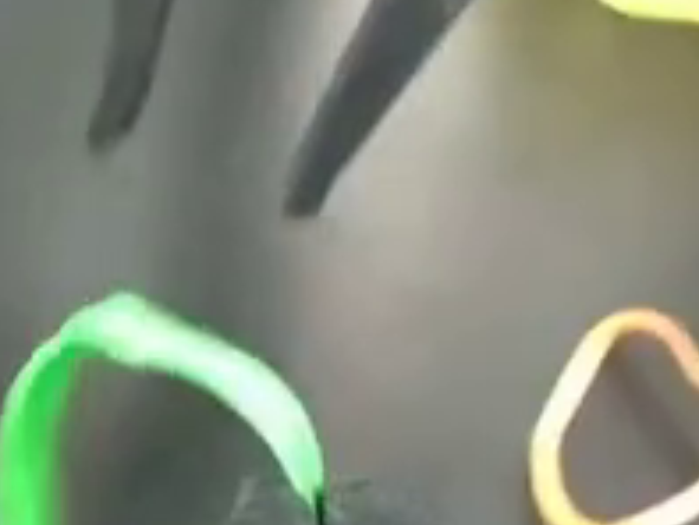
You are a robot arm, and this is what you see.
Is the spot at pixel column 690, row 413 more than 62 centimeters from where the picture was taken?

No.

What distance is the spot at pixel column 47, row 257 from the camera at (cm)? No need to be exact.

29 centimeters.

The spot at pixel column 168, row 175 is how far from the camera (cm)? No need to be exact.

32 centimeters.

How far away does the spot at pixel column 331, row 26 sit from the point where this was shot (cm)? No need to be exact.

36 centimeters.

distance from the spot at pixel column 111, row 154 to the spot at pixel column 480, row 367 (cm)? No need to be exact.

12 centimeters.

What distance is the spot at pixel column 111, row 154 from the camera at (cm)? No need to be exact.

32 centimeters.

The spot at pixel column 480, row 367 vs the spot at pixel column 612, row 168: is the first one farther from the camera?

No.

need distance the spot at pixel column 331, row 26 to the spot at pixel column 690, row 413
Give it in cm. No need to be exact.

16 centimeters.

